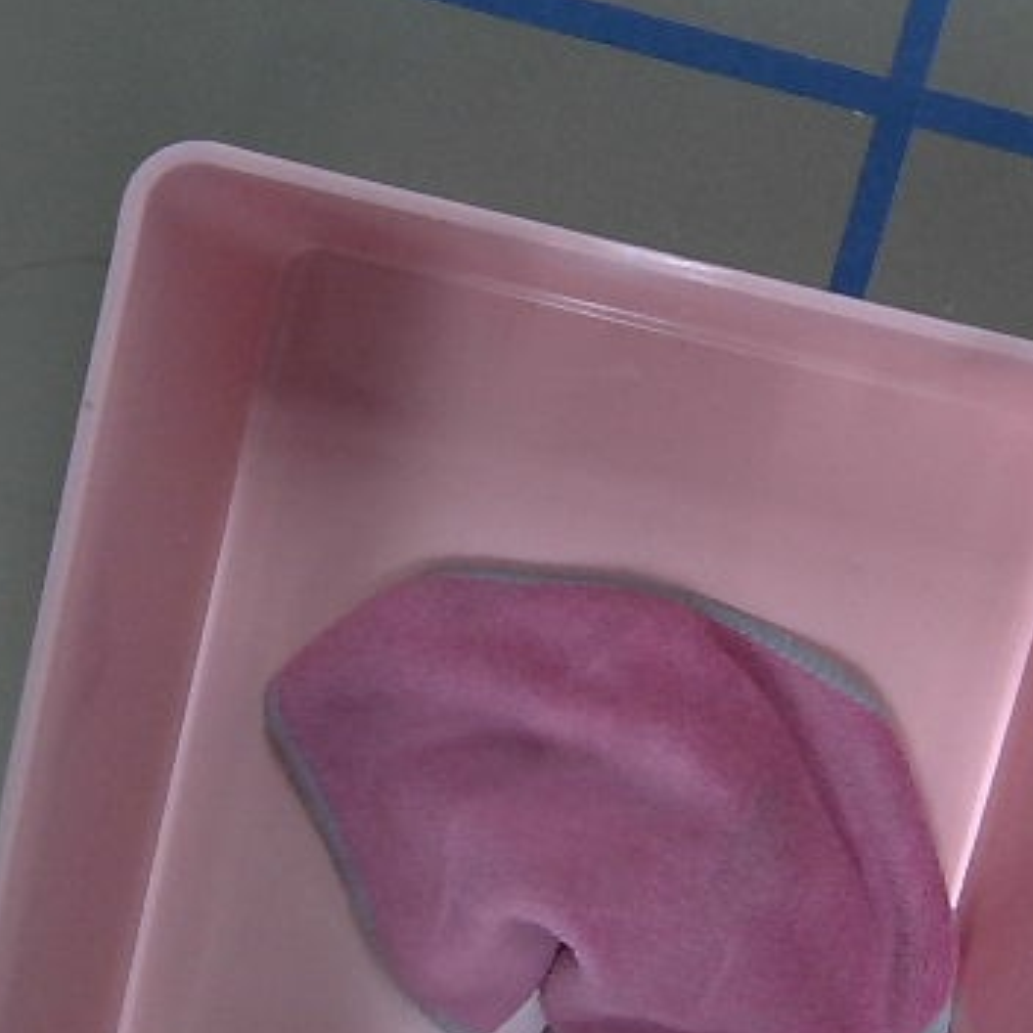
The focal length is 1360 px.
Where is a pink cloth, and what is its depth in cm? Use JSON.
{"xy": [620, 887], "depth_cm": 31.0}
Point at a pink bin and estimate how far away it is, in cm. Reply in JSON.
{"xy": [180, 682], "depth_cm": 36.8}
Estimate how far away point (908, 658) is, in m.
0.37
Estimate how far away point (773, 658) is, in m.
0.37
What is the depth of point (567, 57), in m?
0.36
